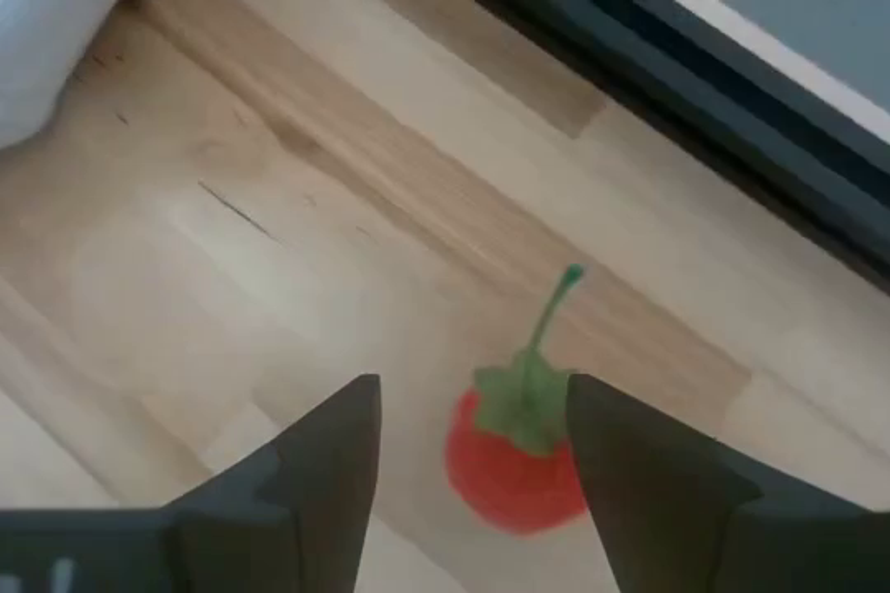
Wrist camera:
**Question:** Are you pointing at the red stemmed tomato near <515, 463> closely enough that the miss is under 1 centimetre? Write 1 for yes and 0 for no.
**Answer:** 0

